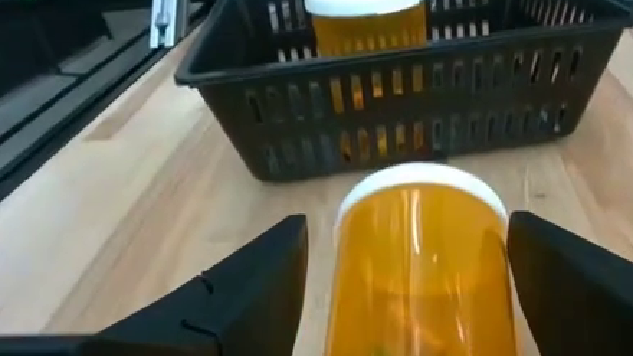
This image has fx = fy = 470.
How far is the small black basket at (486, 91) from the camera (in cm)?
15.6
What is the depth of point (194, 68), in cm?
15.5
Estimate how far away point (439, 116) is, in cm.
17.1
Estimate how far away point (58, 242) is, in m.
0.171
